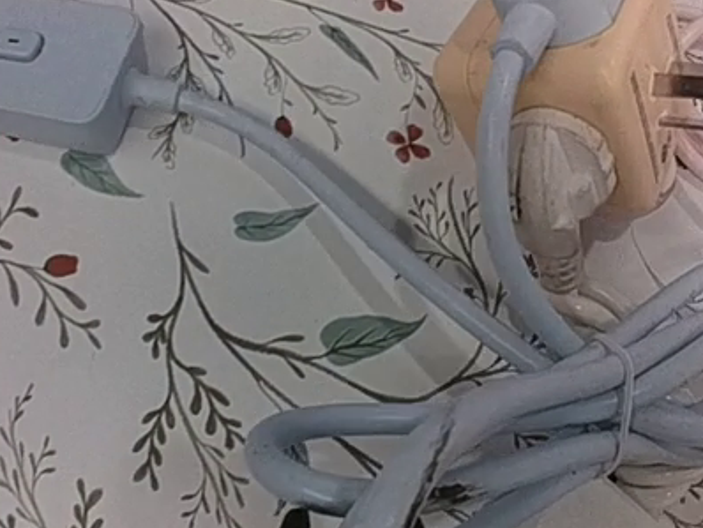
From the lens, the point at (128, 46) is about 16.9 cm away.
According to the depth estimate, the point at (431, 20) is 21.3 cm from the camera.
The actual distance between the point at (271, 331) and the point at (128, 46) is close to 9.8 cm.
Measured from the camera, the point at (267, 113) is 19.5 cm away.
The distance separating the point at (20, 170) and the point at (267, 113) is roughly 8.7 cm.
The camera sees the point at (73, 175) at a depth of 18.1 cm.
